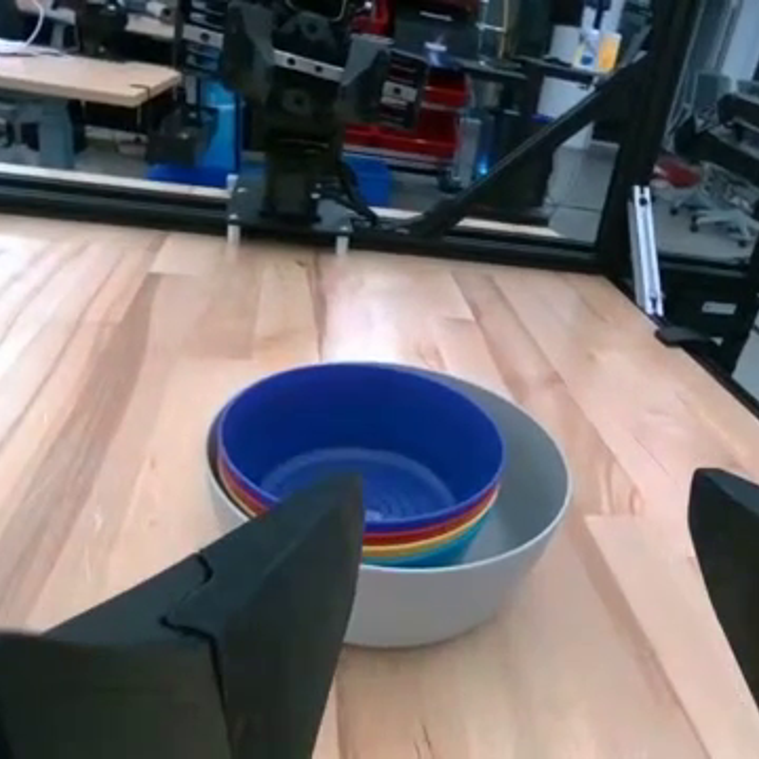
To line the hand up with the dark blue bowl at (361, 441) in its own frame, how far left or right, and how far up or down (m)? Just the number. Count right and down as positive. [-0.065, 0.088]
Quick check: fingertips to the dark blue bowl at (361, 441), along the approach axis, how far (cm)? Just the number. 21.5
